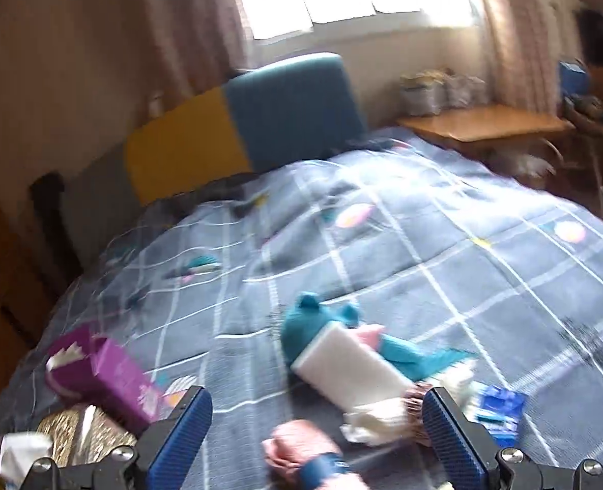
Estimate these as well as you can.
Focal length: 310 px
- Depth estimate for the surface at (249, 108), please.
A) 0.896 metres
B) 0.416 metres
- A) 0.896 metres
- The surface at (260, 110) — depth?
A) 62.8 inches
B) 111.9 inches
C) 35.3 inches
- C) 35.3 inches
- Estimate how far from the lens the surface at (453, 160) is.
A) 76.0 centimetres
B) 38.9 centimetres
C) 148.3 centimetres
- A) 76.0 centimetres
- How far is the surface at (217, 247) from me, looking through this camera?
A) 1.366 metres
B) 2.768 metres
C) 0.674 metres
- C) 0.674 metres
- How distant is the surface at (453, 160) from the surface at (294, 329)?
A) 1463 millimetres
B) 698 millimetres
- B) 698 millimetres
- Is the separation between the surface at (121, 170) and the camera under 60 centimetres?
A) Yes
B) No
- B) No
